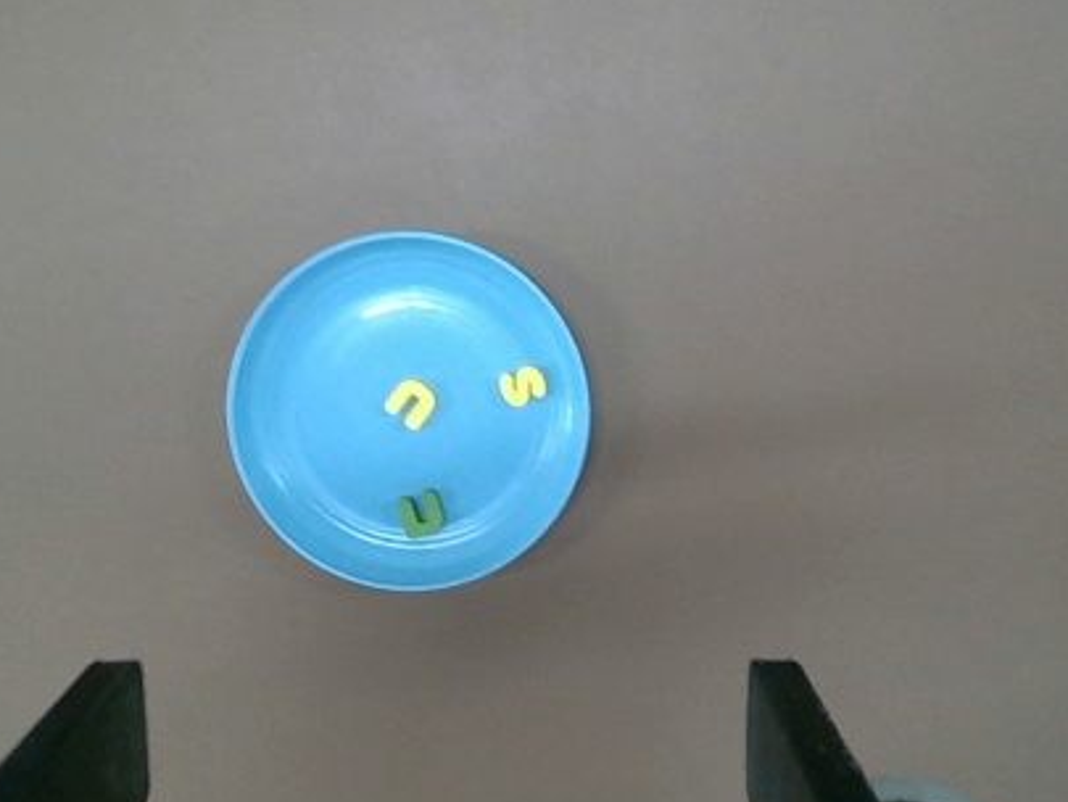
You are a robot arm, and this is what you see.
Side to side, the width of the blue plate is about 19.7 cm.
